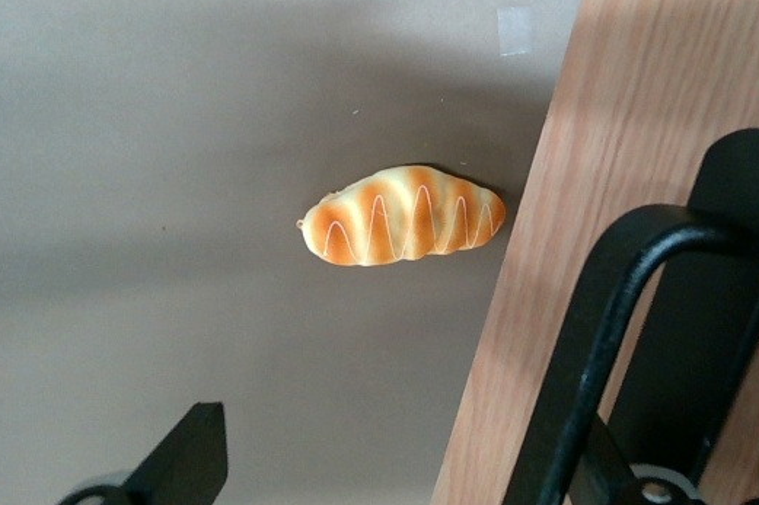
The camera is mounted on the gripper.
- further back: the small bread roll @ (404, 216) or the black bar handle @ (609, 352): the small bread roll
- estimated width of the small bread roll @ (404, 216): 6 centimetres
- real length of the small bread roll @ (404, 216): 13 centimetres
